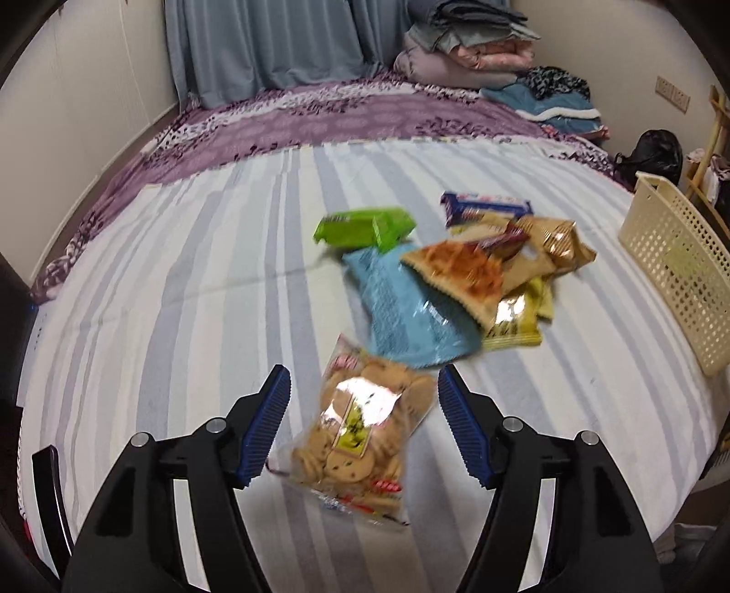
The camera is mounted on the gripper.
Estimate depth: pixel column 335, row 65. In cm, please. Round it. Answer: 102
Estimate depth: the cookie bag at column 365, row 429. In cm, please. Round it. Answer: 12
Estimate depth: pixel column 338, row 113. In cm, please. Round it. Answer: 77
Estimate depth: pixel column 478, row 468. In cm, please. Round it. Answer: 6
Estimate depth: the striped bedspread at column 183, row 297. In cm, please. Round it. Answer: 24
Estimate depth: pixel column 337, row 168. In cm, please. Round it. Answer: 41
